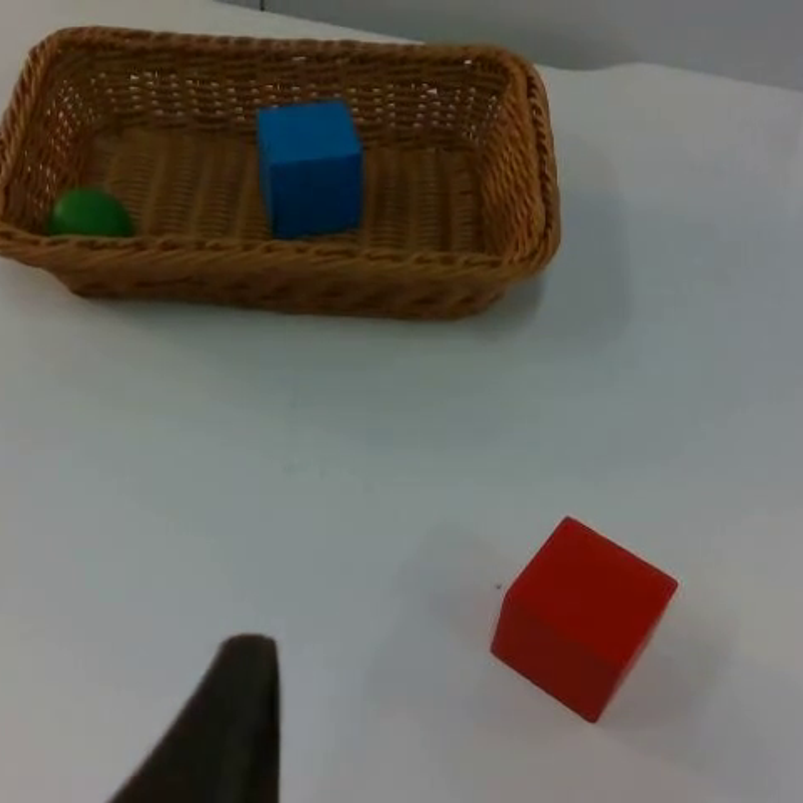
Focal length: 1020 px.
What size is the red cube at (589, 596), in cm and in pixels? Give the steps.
Actual size: about 6.5 cm
Endpoints: (534, 683), (621, 548)
Size in the image = sqrt((621 - 534)^2 + (683 - 548)^2) = 161 px
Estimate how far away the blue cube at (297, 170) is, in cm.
53.9
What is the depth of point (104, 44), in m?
0.60
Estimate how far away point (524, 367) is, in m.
0.52
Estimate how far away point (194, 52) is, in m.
0.60
